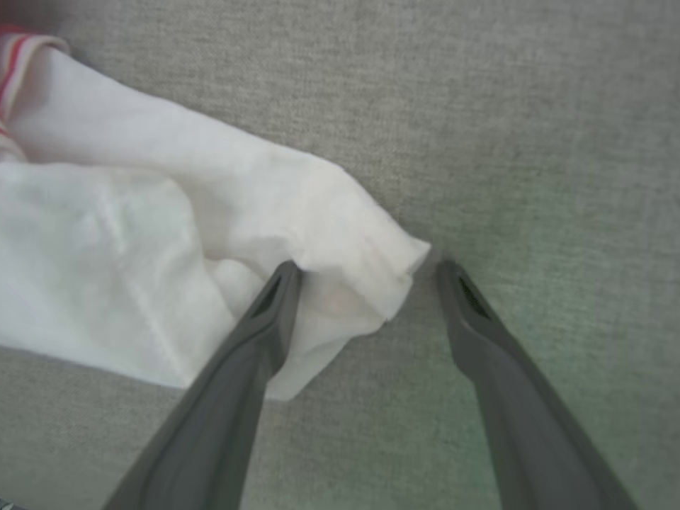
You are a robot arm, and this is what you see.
<question>Pixel 166,112 closer than 4cm to the lens? Reply YES or NO.</question>
<answer>NO.</answer>
<question>Pixel 369,457 or pixel 642,137, farther from camera?</question>
<answer>Checking pixel 369,457 against pixel 642,137, the farther from the camera turns out to be pixel 369,457.</answer>
<question>distance from camera to pixel 117,73?</question>
<answer>From the lens, pixel 117,73 is about 9.7cm away.</answer>
<question>Find the depth of pixel 501,228.</question>
<answer>From where the picture was taken, pixel 501,228 is about 8.7cm away.</answer>
<question>I want to know how far pixel 639,275 is from the camera.</question>
<answer>The z-distance from the camera to pixel 639,275 is 8.5cm.</answer>
<question>Estimate, in the real 3D scene, the distance from pixel 117,73 to pixel 642,137.</question>
<answer>The direct distance between pixel 117,73 and pixel 642,137 works out to 14.1cm.</answer>
